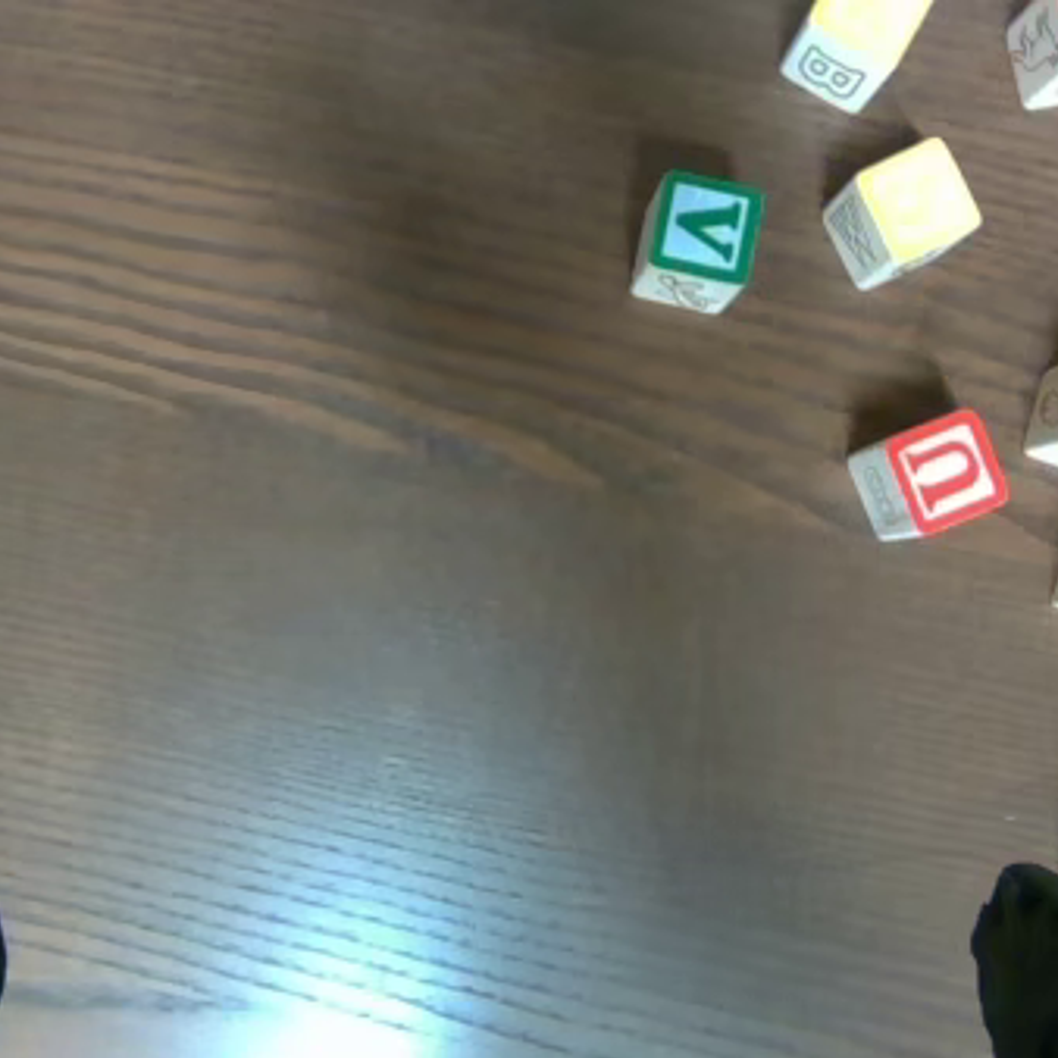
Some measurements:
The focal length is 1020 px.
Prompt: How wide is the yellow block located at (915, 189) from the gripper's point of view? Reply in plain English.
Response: A grasp on the yellow block located at (915, 189) requires a jaw opening of about 3 centimetres.

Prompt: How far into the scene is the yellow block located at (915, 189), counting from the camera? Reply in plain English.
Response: The distance between the lens and the yellow block located at (915, 189) is 30 centimetres.

